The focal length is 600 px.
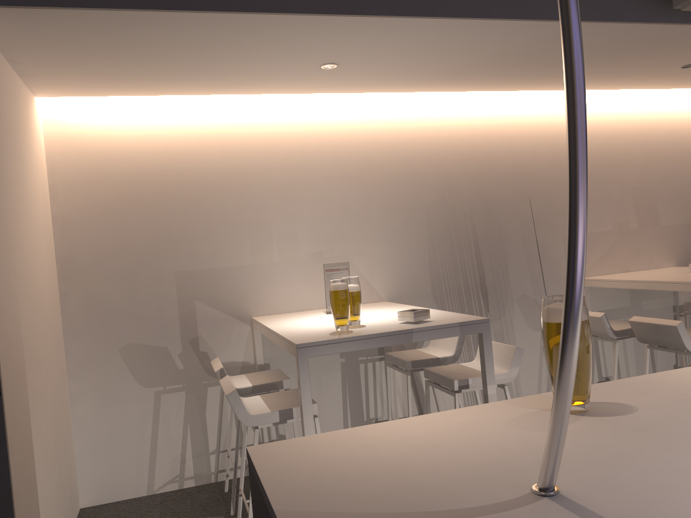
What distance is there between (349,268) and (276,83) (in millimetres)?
1389

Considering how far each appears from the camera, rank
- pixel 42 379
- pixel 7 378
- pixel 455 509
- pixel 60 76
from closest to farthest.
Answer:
pixel 455 509 → pixel 7 378 → pixel 42 379 → pixel 60 76

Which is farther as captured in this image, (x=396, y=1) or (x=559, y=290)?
(x=559, y=290)

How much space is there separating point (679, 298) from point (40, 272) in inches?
195

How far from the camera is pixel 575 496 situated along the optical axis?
891 mm

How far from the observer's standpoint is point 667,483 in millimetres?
903

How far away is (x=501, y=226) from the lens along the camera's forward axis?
15.5 ft

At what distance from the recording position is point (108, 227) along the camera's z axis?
3910 millimetres

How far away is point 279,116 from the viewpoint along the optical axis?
13.9 ft

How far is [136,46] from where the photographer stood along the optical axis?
2.97 meters

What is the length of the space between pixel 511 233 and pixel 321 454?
12.7ft

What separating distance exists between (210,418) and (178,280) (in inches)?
38.1

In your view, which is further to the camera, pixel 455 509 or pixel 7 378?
pixel 7 378

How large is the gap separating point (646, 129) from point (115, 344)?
4.59 meters

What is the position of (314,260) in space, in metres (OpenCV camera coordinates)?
(-0.22, 0.01, 4.30)

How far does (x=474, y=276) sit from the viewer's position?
4.66 metres

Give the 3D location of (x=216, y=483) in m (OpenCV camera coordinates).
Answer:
(-0.87, 1.52, 4.06)

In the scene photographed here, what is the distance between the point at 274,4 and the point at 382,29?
61 centimetres

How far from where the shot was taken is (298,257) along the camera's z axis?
427cm

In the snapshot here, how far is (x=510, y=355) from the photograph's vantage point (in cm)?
334

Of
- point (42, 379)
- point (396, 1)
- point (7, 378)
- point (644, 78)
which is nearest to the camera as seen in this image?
point (7, 378)

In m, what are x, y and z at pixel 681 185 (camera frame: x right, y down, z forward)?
(2.95, -0.65, 5.25)
